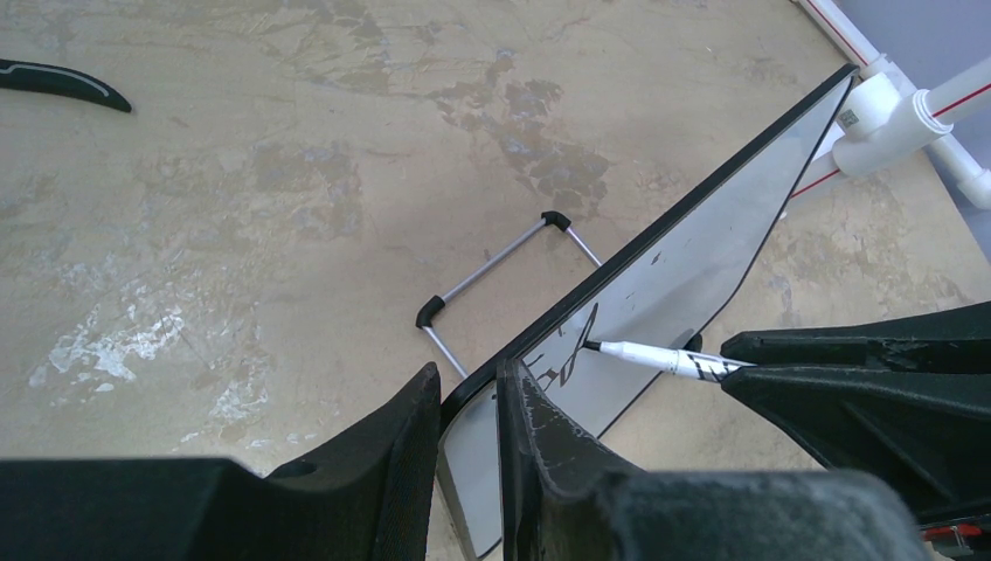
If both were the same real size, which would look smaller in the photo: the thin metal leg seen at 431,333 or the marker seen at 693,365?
The thin metal leg

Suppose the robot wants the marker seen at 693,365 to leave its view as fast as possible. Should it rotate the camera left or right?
Left

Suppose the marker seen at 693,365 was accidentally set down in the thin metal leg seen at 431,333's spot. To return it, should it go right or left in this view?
Right

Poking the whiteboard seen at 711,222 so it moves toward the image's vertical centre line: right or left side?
Right

